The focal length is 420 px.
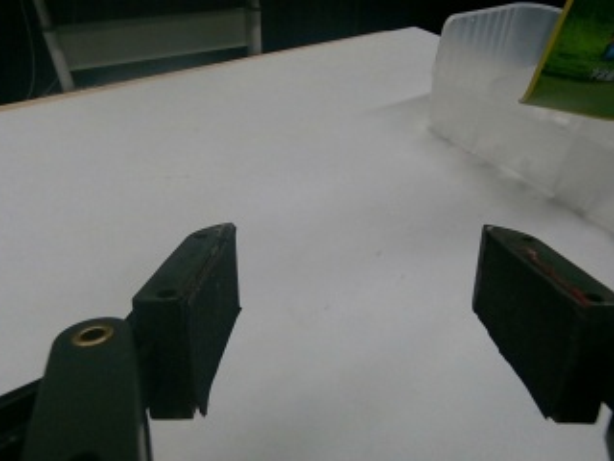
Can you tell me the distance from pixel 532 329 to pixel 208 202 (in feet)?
0.79

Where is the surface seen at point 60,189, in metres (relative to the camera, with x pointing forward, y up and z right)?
(0.294, 0.029, -0.173)

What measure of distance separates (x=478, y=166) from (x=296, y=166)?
0.15m

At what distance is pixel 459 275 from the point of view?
0.813 ft

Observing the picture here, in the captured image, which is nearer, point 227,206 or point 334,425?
point 334,425

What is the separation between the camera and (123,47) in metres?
1.50

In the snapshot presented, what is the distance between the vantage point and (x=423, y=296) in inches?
9.25

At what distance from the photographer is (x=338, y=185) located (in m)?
0.31

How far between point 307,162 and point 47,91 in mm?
1578

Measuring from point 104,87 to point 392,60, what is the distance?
33.1cm

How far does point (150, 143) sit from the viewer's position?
1.131ft

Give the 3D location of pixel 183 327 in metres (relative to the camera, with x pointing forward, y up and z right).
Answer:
(0.070, -0.016, -0.021)

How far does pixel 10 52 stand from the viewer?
4.630 feet

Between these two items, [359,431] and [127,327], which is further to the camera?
[359,431]

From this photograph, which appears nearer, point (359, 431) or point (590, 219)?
point (359, 431)

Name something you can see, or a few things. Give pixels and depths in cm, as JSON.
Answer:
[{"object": "bin", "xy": [561, 152], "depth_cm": 28.3}]

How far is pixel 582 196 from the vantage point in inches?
11.24

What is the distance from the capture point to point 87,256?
0.25 meters
